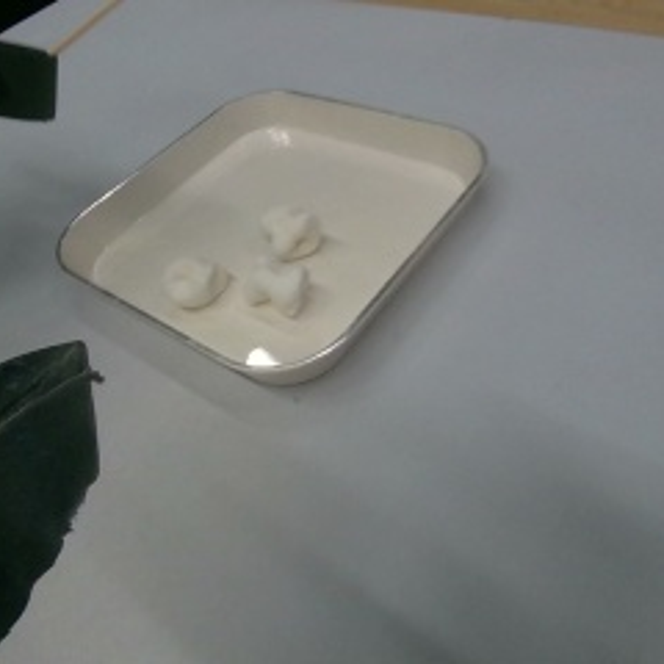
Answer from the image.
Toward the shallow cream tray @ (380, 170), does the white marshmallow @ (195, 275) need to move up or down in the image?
up
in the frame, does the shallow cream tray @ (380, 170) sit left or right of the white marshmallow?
right
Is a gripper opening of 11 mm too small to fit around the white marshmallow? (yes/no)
yes
